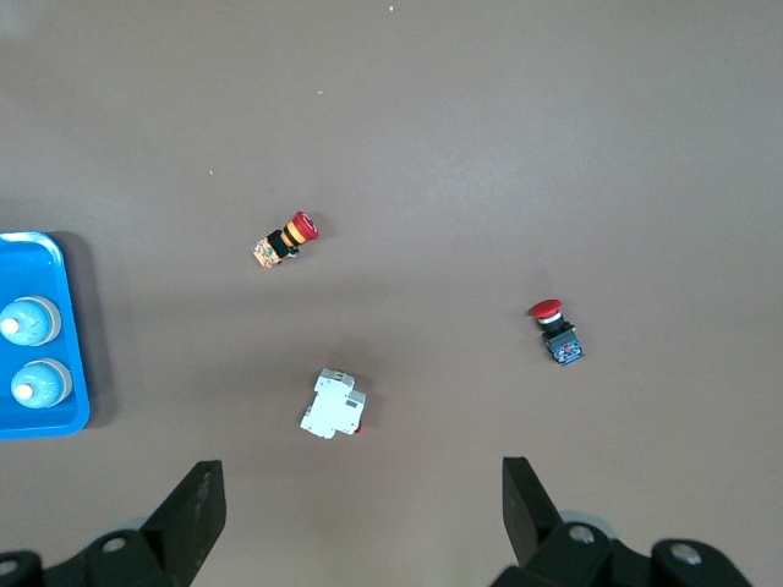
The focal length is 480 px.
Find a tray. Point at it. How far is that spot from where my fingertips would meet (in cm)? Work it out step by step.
Where the fingertips would meet: pixel (363, 467), depth ≈ 16.4 cm
Tray: pixel (49, 423), depth ≈ 61.6 cm
Forward = object depth - fingertip depth = 61.6 - 16.4 = 45.2 cm
Right of the fingertips ≈ -44.2 cm
Down from the fingertips ≈ 10.9 cm
Straight-line distance = √(forward² + right² + down²) = √(45.2² + (-44.2)² + 10.9²) = 64.2 cm
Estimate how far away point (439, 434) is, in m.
0.633
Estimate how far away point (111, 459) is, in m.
0.649
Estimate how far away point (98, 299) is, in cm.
61.5
